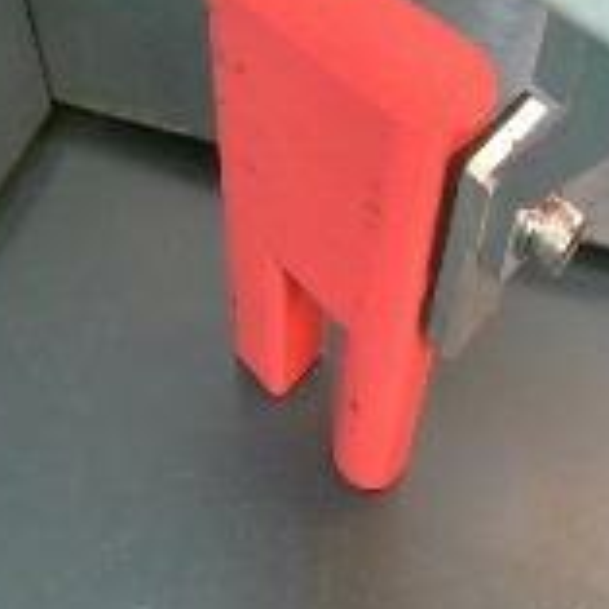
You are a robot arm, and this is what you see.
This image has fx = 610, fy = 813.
[INFO] deeper object, the spot at (1, 219) vs the spot at (211, 591): the spot at (1, 219)
[INFO] deeper object, the spot at (230, 343) vs the spot at (529, 184): the spot at (230, 343)
[INFO] deeper object, the spot at (607, 552) vs the spot at (323, 133): the spot at (607, 552)
[INFO] d(the spot at (529, 184), the spot at (323, 133)): 1.7 inches
[INFO] depth at the spot at (510, 568): 6.7 inches
[INFO] Distance (the spot at (510, 568), the spot at (607, 552)): 1.2 inches
